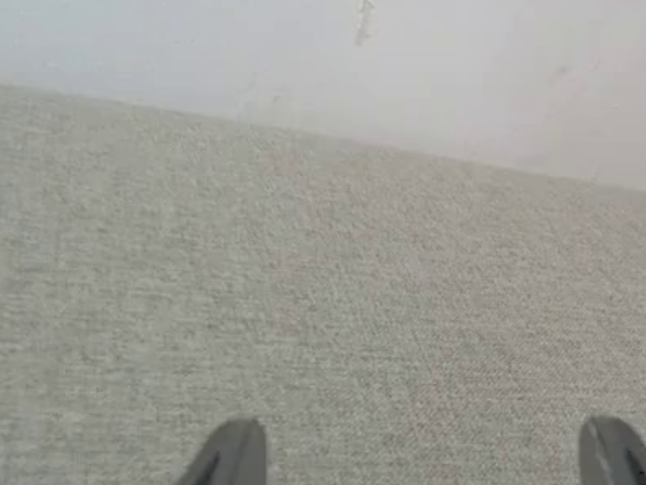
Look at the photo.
What distance separates point (354,317) from point (256,378)? [cm]
3.2

How far into the scene is point (273,340), counting from the camera? [cm]
16.9

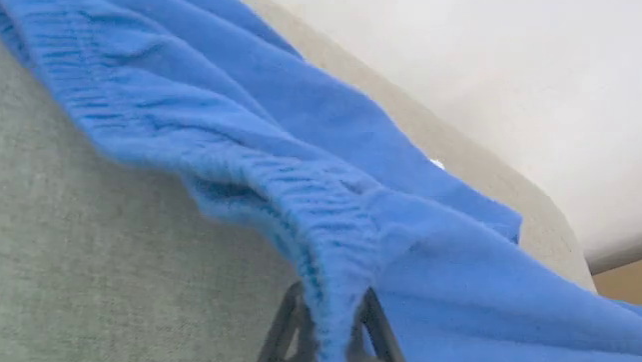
What distance separates point (84,55) from point (561,164)? [cm]
72.5

How far into the scene is point (567,194), counting from the camera? [cm]
81.3

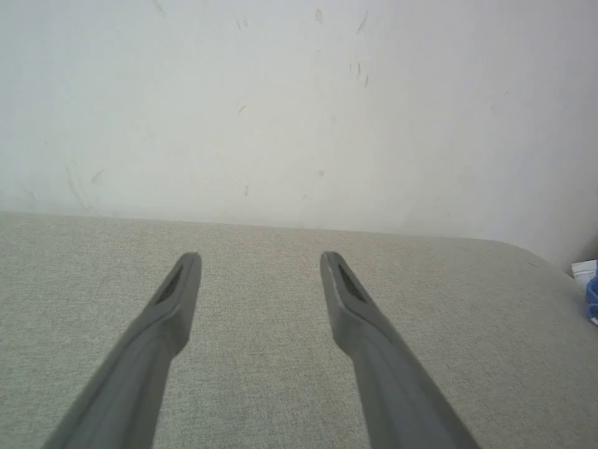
What distance separates point (154,110) from point (80,55)? [cm]
10.5

How far into the scene is point (550,202), counting from the camera? [cm]
76.2

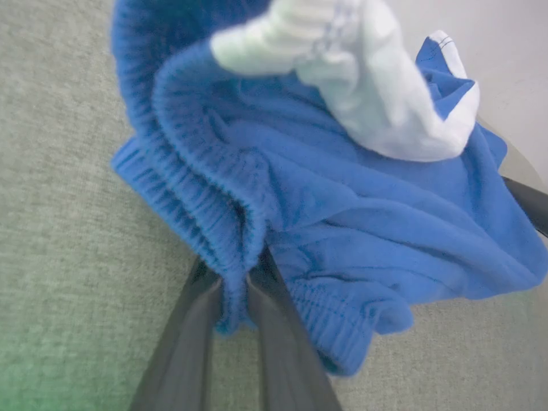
What distance separates point (81,250) from point (487,198)? [cm]
21.9

How far into the scene is point (109,220), counting from the camera? [cm]
7.7

